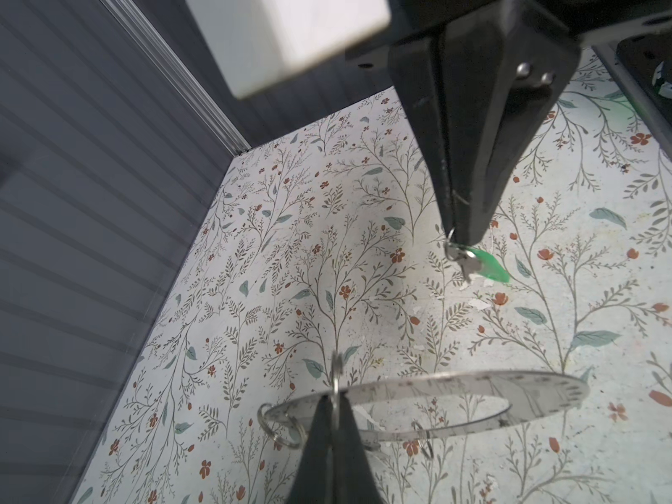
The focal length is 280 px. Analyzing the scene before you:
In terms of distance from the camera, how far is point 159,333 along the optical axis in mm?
496

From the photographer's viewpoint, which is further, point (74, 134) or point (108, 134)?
point (108, 134)

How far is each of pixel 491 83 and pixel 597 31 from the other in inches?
1.97

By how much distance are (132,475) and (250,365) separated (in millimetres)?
202

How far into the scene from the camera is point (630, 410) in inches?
7.49

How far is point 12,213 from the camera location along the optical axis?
0.40m

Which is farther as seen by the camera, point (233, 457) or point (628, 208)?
point (233, 457)

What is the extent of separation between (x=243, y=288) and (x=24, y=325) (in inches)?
12.10

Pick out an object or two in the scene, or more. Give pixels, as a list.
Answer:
- green key tag (491, 263)

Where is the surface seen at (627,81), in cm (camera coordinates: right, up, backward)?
(31.9, 17.4, -31.4)

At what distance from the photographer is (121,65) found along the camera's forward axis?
561 mm

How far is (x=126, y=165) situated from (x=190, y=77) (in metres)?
0.26

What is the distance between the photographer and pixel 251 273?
0.46m

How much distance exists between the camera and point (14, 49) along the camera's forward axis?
0.43 meters

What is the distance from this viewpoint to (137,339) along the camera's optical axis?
0.52 meters

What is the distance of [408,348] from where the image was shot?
0.28 metres

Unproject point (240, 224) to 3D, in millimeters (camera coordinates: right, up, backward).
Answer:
(-189, 50, -555)
